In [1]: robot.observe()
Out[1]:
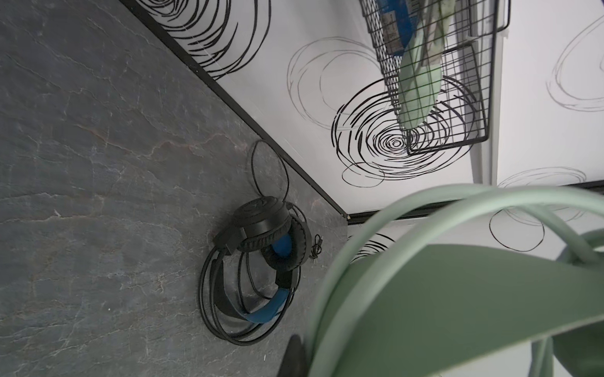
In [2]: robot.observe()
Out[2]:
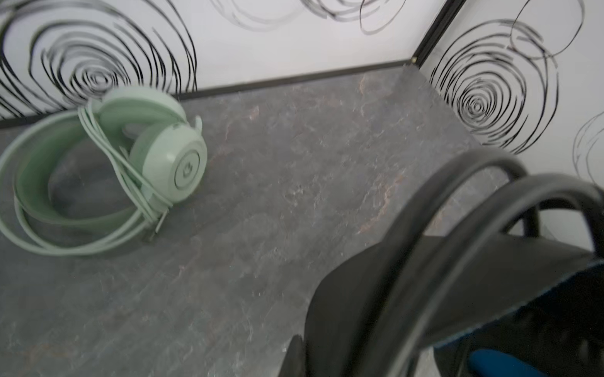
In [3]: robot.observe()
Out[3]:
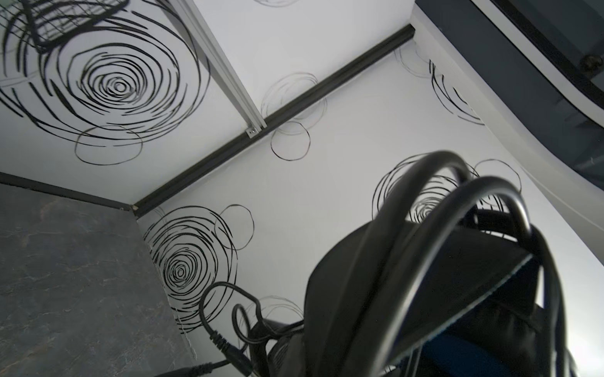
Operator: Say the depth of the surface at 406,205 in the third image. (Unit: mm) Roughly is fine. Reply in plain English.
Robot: About 79 millimetres from the camera.
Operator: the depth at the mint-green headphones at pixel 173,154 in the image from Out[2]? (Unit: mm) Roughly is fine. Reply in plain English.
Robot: 310 millimetres, roughly.
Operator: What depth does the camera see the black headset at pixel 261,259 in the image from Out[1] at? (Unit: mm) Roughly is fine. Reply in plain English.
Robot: About 497 millimetres.
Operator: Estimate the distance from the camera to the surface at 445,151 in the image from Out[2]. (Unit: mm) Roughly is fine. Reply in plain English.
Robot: The depth is 580 millimetres.
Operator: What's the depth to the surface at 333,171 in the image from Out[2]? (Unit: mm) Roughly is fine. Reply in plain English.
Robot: That's 474 millimetres.
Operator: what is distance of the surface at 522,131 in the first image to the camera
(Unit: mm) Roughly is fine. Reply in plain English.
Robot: It's roughly 506 millimetres from the lens.
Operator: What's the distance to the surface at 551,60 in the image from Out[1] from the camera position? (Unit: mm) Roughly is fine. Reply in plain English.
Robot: Roughly 384 millimetres from the viewpoint.
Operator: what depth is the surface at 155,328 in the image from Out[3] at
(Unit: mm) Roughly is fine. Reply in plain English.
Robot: Estimated at 564 millimetres.
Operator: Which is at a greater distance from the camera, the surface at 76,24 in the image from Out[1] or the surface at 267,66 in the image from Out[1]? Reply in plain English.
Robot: The surface at 267,66 in the image from Out[1] is further.
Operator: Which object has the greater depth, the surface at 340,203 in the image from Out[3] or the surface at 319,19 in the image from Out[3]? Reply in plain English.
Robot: It would be the surface at 340,203 in the image from Out[3].
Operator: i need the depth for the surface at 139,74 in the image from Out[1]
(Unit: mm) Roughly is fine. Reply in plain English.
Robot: Estimated at 363 millimetres.
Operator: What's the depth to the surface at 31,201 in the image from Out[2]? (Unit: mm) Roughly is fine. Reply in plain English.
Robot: Estimated at 307 millimetres.
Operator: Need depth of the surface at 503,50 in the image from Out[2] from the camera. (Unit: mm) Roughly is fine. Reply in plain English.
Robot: Around 588 millimetres.
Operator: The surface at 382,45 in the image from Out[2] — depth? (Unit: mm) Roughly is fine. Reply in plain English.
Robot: I'd say 660 millimetres.
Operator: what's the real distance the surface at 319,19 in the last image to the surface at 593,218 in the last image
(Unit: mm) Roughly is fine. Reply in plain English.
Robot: Just about 2281 millimetres.
